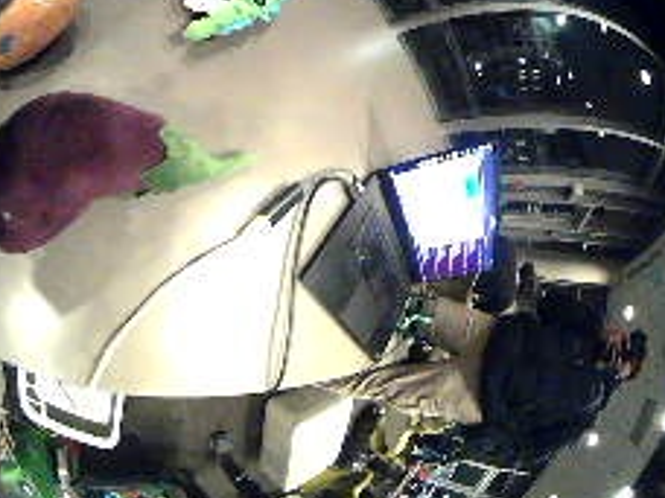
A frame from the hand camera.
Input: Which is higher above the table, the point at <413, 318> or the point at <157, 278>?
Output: The point at <413, 318>
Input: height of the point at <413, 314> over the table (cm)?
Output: 2.7 cm
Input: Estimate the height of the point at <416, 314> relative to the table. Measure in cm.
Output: 3.8 cm
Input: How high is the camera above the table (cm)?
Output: 21.4 cm
